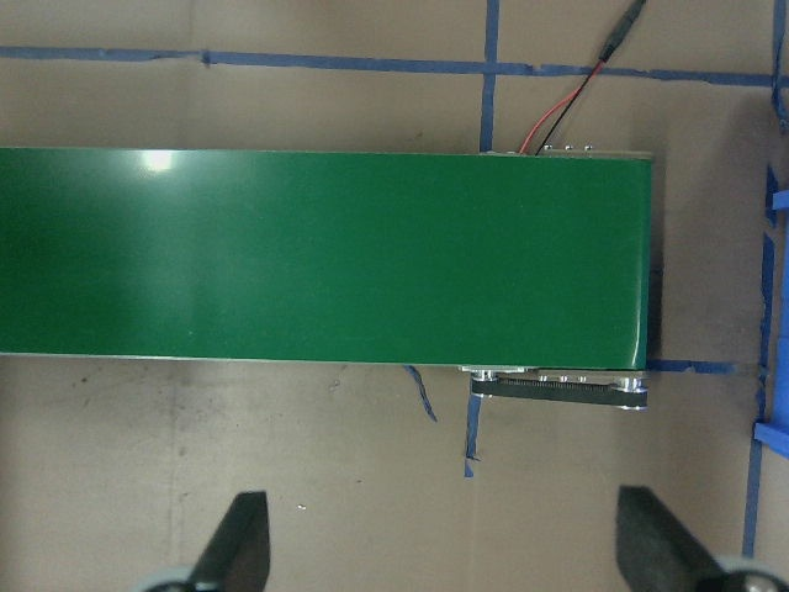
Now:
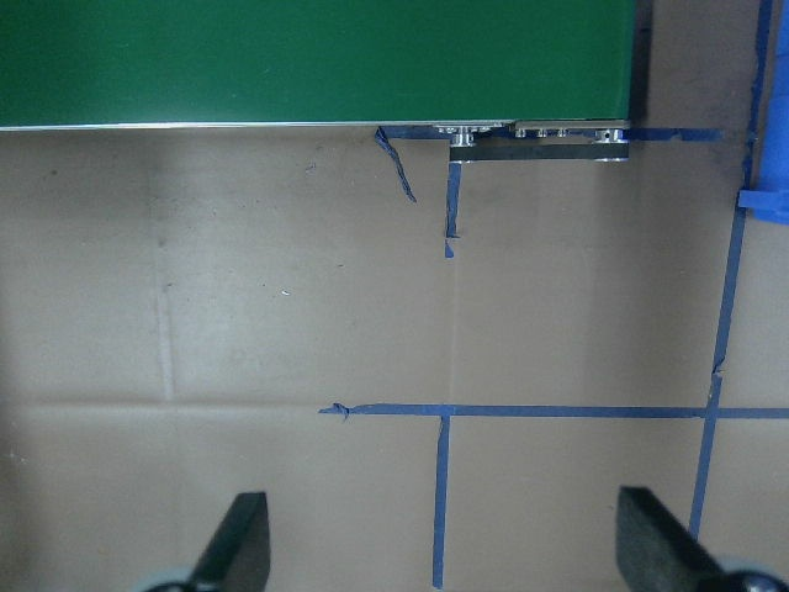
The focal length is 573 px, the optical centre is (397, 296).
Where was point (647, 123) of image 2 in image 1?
[662, 355]
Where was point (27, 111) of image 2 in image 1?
[70, 341]
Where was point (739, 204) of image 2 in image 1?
[755, 435]
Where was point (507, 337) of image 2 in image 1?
[526, 561]
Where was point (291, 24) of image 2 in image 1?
[329, 274]
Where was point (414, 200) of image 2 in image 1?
[435, 420]
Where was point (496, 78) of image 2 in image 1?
[519, 329]
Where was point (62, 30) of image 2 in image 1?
[113, 269]
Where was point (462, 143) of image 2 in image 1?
[485, 378]
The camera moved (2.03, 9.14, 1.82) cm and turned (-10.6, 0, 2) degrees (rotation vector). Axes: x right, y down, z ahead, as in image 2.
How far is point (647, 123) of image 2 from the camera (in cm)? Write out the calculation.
Same point in image 1: (662, 355)
Lens distortion: small
Corrected for the turn = (662, 355) rotated by (10.6, 0, -2) degrees = (662, 239)
Shift in y = 239 − 123 = 116 px
Pixels from centre = 239 − 296 = -57 px
Depth = (focal length × move down − pixels from centre × move ahead) ÷ shift = (573 × 9.14 − (-57) × 1.82) ÷ 116 = (5237.22 − (-103.74)) ÷ 116 = 5340.96 ÷ 116 = 46.0 cm
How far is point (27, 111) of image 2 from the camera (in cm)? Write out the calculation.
Same point in image 1: (70, 341)
Lens distortion: small
Corrected for the turn = (70, 341) rotated by (10.6, 0, -2) degrees = (70, 246)
Shift in y = 246 − 111 = 135 px
Pixels from centre = 246 − 296 = -50 px
Depth = (focal length × move down − pixels from centre × move ahead) ÷ shift = (573 × 9.14 − (-50) × 1.82) ÷ 135 = (5237.22 − (-91)) ÷ 135 = 5328.22 ÷ 135 = 39.5 cm
